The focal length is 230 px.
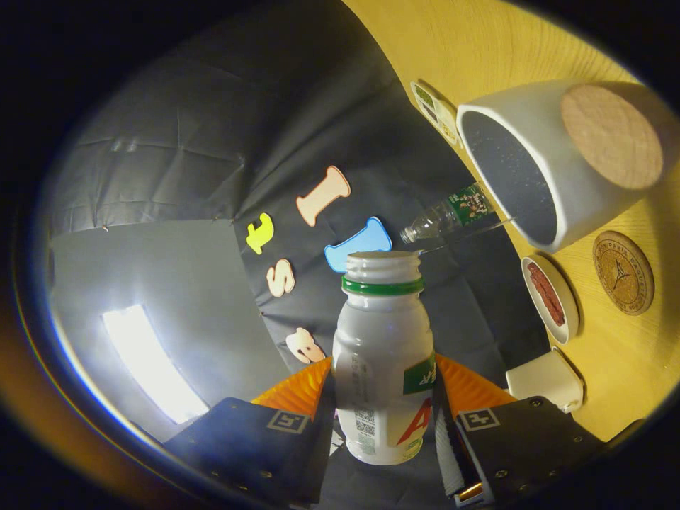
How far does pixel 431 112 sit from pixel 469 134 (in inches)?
18.69

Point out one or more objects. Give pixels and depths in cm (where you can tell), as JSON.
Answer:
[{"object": "cup", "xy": [550, 171]}, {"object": "bottle", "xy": [383, 360], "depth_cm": 8.9}]

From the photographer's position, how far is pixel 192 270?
1325 millimetres

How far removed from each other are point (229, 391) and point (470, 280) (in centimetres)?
158.5

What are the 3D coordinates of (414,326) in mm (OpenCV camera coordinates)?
(31, 36, 93)

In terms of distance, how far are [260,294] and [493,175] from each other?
4.532ft

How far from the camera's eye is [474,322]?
0.613 metres

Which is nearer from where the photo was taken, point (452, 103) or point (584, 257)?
point (584, 257)

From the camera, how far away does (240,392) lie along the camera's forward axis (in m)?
1.182

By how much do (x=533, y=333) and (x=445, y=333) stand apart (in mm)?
303

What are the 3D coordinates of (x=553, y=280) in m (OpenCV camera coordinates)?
(0.274, 0.037, 0.206)

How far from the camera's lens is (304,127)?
821 mm

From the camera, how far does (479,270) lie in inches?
23.64

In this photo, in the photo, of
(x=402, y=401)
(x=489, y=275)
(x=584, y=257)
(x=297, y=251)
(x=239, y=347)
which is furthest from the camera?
(x=239, y=347)

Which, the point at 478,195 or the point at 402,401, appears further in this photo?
the point at 478,195

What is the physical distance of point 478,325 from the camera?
60.4 centimetres

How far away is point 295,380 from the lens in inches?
3.95

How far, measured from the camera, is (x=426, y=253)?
70.5 cm
